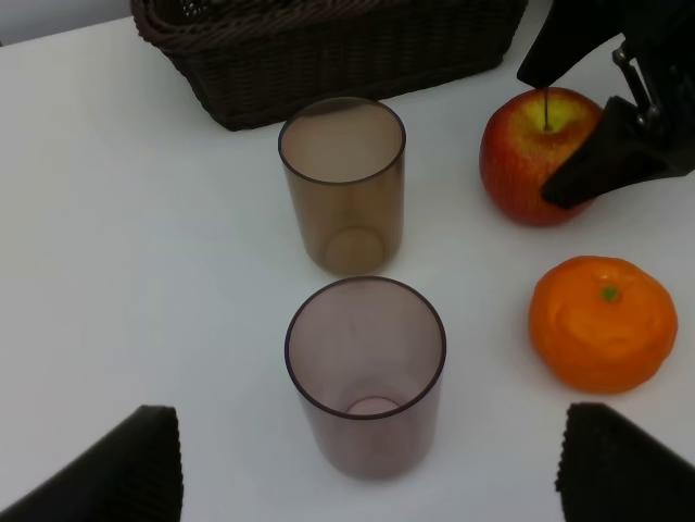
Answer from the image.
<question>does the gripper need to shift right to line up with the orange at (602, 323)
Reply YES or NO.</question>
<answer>YES</answer>
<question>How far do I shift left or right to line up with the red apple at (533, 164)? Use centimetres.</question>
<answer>Centering the tool tip on the red apple at (533, 164) calls for a sideways translation of 10.3 cm right.</answer>
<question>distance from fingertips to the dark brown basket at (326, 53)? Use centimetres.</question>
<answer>Straight-line range from the fingertips to the dark brown basket at (326, 53): 38.2 cm.</answer>
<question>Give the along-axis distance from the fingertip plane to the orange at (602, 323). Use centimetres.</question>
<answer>The orange at (602, 323) lies ahead of the gripper tips, along the gripper axis, by 18.9 cm.</answer>
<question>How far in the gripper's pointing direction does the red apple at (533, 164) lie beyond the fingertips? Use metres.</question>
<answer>The red apple at (533, 164) lies ahead of the gripper tips, along the gripper axis, by 0.274 m.</answer>
